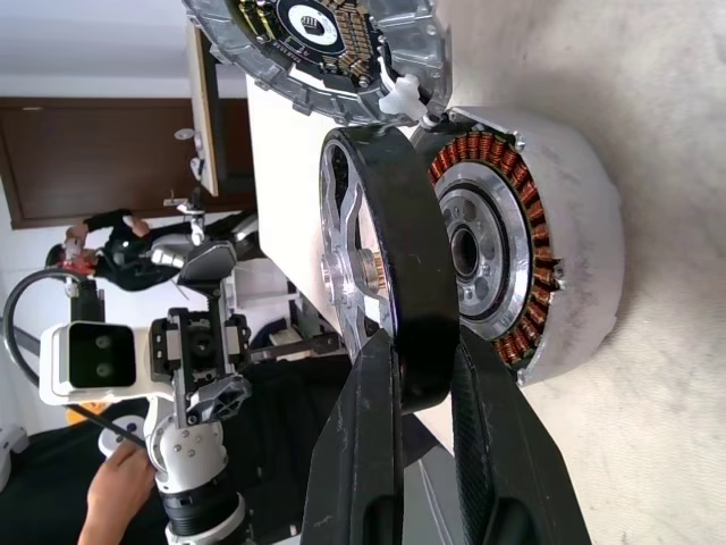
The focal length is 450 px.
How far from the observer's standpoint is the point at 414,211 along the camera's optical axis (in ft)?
0.29

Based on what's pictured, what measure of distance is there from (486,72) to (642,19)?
0.225ft

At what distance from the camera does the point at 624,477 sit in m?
0.15

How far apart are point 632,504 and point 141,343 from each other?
0.26 m

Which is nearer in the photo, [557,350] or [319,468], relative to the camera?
[319,468]

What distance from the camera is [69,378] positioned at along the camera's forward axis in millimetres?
239

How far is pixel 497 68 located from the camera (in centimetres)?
18.2

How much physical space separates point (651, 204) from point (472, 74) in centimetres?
9.9

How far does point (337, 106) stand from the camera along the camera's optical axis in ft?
0.55

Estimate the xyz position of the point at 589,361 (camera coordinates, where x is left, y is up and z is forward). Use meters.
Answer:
(-0.083, -0.032, 0.160)

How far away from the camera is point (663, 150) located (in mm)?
126

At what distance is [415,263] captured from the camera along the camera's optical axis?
0.09 meters

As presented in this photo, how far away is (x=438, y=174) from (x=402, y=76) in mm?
48

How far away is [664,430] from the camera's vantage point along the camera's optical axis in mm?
139

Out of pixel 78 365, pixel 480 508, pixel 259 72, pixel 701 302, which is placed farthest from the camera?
pixel 78 365

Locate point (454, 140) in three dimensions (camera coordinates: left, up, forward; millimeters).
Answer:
(-36, 49, 165)

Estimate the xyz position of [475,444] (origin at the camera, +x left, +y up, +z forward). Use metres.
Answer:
(-0.019, -0.027, 0.070)

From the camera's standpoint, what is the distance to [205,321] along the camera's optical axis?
0.957ft

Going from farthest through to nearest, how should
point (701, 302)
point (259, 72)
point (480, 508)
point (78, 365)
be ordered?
1. point (78, 365)
2. point (259, 72)
3. point (701, 302)
4. point (480, 508)

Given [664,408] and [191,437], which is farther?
[191,437]

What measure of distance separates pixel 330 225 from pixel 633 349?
0.354 ft

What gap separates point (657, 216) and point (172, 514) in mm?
351

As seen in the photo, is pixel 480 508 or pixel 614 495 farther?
pixel 614 495
